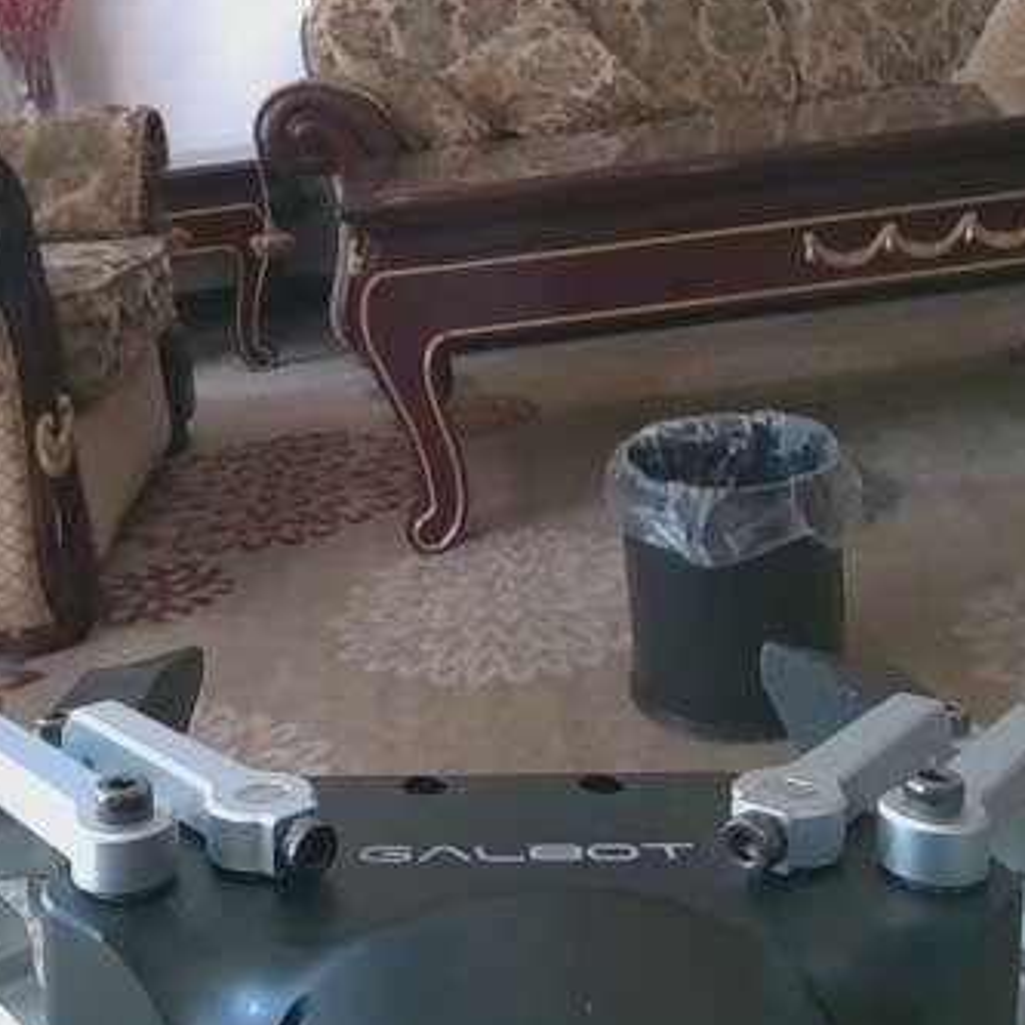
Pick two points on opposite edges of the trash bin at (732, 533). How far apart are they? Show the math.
Actual size ≈ 33.6 cm
Edge pixels: (732, 417), (732, 737)
Apparent size = 737 - 417 = 320 px
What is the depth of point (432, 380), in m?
1.68
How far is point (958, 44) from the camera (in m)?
3.25
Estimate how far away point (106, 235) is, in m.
2.13
